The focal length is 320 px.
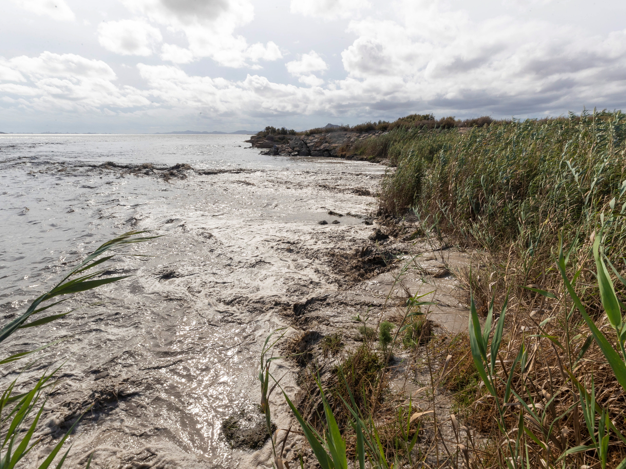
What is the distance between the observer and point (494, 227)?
4153 millimetres

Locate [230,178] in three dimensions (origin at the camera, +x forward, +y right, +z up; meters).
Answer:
(13.34, -3.39, 2.31)

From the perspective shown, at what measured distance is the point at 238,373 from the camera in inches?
111

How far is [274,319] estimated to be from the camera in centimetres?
351

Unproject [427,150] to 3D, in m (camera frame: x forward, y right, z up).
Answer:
(8.95, 3.28, 2.41)

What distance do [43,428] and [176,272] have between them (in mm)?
2529

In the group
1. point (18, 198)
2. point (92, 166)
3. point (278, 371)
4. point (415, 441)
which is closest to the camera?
point (415, 441)

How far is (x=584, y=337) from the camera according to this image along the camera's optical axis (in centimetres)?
179

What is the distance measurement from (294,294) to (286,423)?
1.77m

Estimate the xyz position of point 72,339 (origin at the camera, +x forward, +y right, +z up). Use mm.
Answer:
(3257, -2358, -1039)

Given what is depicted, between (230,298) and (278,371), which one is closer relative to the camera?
(278,371)

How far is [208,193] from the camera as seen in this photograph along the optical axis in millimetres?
10280

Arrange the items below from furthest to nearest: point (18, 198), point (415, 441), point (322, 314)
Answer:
point (18, 198) → point (322, 314) → point (415, 441)

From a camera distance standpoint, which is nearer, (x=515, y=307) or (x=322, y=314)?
(x=515, y=307)

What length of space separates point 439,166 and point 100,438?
5801 mm

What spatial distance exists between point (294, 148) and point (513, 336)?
27.4m

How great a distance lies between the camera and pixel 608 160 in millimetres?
2856

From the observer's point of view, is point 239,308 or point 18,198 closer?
point 239,308

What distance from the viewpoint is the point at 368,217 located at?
7.22 metres

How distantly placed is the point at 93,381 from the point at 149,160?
19291 millimetres

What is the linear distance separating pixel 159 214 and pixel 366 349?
22.0 ft

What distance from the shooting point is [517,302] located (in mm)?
1902

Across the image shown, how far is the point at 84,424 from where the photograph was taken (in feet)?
7.74
